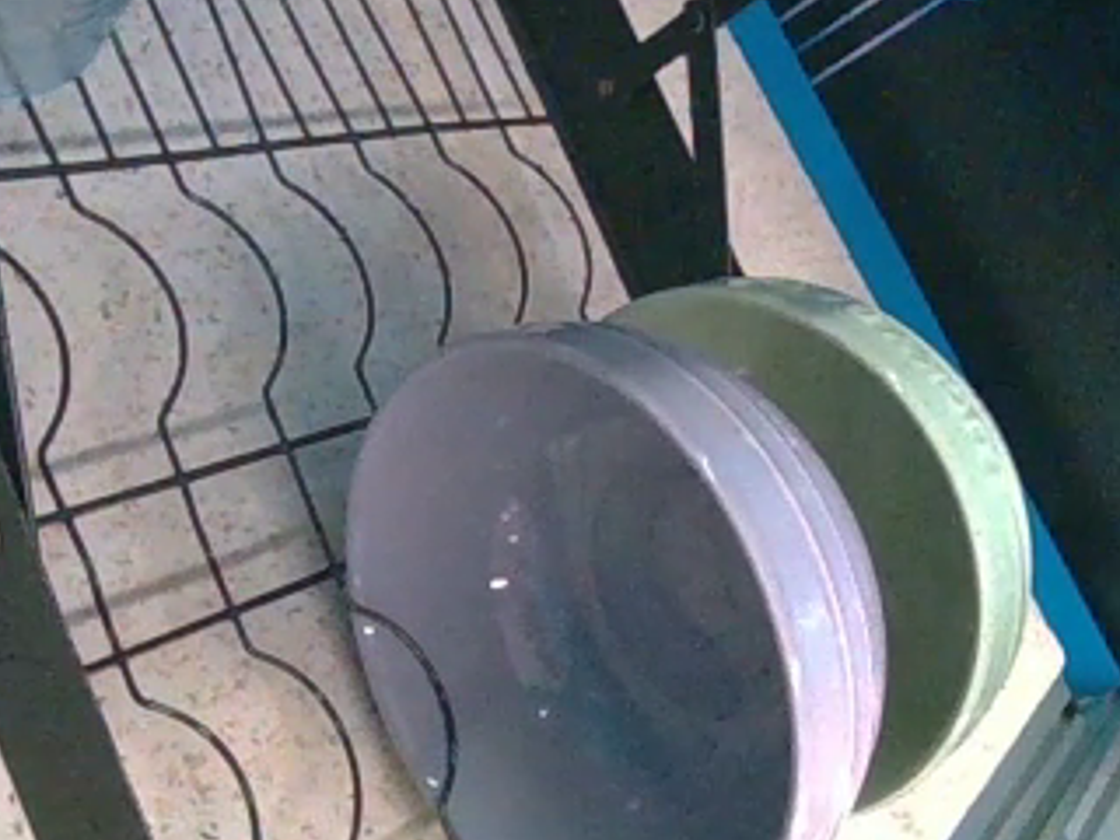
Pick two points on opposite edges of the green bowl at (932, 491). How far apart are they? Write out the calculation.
Actual size ≈ 12.4 cm
Opposite edges: (761, 283), (979, 721)
Size in pixels = √((979 - 761)² + (721 - 283)²) = 489 px
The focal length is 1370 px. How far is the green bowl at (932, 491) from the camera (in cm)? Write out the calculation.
Distance from the camera = focal length · actual size / size in pixels = 1370 · 12.4 / 489 = 34.7 cm
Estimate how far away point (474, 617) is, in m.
0.379
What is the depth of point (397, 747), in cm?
38.2
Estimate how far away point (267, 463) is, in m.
0.402
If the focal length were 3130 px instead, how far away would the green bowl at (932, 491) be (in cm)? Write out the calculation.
Distance from the camera = focal length · actual size / size in pixels = 3130 · 12.4 / 489 = 79.4 cm
